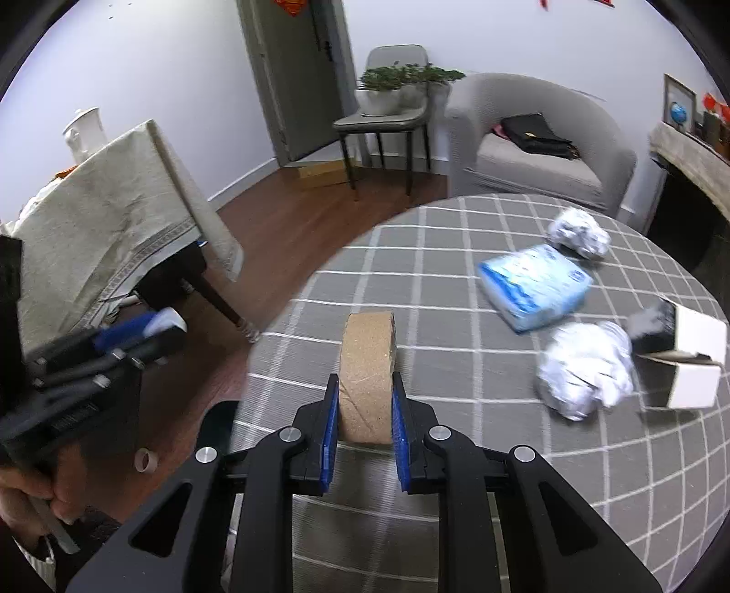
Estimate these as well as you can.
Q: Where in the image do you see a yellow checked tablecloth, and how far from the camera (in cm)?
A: not found
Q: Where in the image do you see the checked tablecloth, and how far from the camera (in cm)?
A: <523, 422>, 12.3cm
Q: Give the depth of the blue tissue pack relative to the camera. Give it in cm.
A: 15.9
